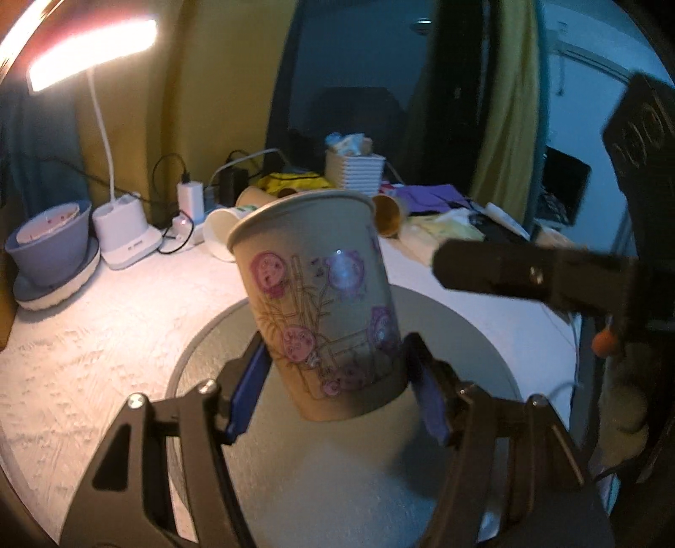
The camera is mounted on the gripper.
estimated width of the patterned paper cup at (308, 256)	5.5 cm
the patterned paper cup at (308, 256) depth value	8.8 cm
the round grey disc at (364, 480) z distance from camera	12.8 cm
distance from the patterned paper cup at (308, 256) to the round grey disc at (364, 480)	14.9 cm
